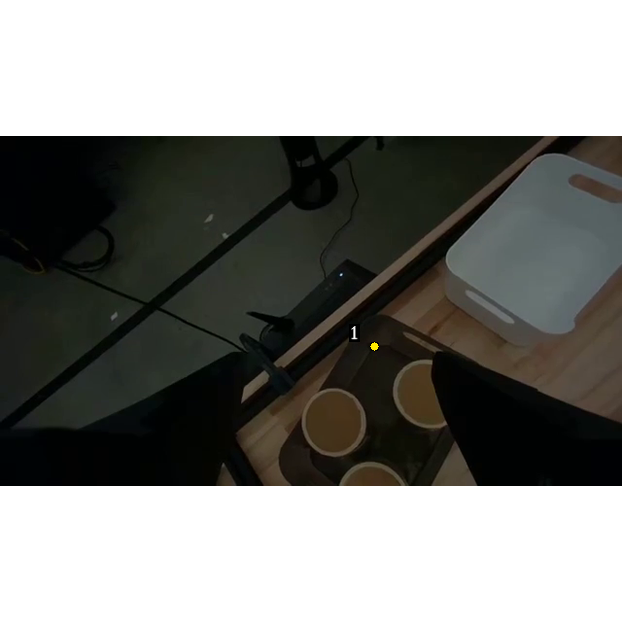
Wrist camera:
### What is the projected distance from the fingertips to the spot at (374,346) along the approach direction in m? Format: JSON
{"result_m": 0.275}

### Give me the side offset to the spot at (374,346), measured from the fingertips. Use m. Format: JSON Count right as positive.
{"right_m": 0.069}

